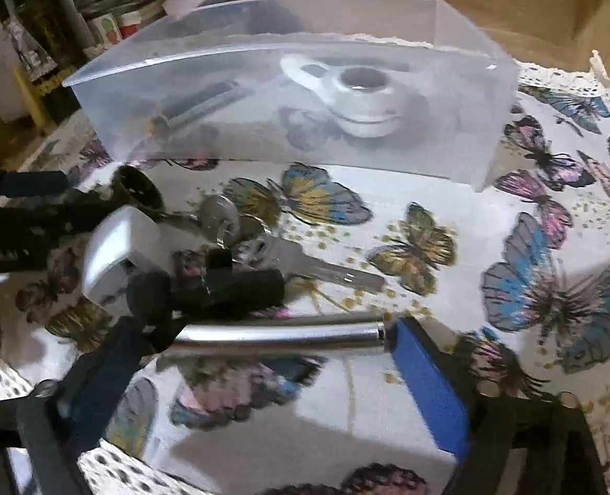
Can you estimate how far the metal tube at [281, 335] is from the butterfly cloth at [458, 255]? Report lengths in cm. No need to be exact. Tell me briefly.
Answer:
Straight-line distance, the butterfly cloth at [458, 255] to the metal tube at [281, 335]: 9 centimetres.
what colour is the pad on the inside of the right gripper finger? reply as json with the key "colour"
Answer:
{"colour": "blue"}
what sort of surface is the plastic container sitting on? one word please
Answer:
tablecloth
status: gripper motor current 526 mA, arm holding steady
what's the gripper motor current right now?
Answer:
the gripper motor current is 526 mA.
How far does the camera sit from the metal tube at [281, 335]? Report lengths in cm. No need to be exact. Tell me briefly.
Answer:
The metal tube at [281, 335] appears at a camera distance of 11 centimetres.
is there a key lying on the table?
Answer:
yes, there's a metal key on the table.
